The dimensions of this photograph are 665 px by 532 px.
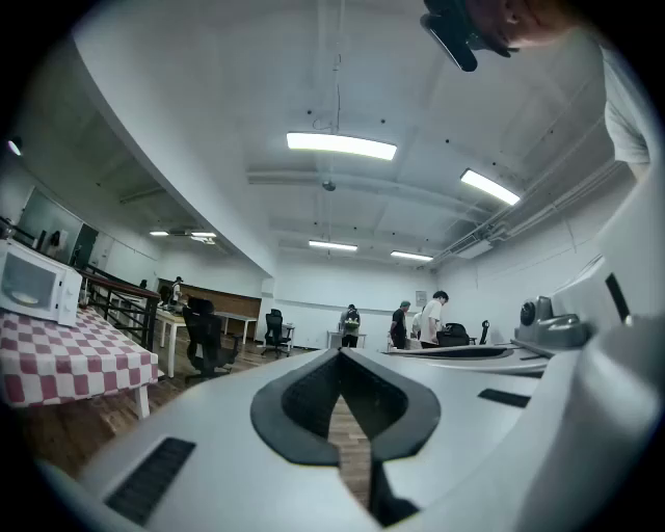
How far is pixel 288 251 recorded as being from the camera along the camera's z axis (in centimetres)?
501.0

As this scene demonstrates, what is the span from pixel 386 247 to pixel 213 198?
4345 mm

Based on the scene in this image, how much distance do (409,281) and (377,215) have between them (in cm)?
263.7

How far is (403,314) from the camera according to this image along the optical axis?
340.2 cm

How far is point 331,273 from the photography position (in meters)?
4.879

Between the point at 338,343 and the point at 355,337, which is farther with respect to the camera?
the point at 338,343

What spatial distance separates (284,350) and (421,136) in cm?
522.4

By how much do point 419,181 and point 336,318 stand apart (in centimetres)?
404.5

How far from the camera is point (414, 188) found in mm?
2509

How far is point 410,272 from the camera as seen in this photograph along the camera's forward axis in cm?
499.1

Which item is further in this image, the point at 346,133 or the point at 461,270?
the point at 461,270

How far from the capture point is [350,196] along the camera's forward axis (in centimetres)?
305.1

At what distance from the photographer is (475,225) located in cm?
310.6

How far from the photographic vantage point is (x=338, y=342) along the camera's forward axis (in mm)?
3863

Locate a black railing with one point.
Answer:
(118, 306)

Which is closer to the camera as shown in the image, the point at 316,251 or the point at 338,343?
the point at 338,343

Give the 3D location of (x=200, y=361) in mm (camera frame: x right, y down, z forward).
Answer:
(-1445, 979, 1231)

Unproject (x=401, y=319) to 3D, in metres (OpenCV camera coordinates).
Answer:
(1.533, 1.143, 3.369)
